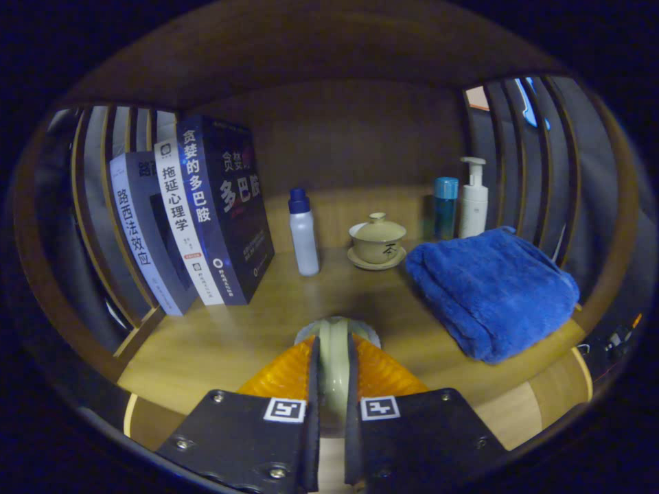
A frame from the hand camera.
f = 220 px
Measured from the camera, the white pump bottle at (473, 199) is 30.4cm away.
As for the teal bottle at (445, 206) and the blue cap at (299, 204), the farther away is the teal bottle.
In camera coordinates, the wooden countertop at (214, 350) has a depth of 18.0cm.
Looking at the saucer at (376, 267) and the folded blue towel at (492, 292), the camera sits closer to the folded blue towel.
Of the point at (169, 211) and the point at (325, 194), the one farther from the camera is the point at (325, 194).
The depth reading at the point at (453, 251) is 21.0cm.
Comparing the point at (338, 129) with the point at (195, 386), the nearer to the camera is the point at (195, 386).
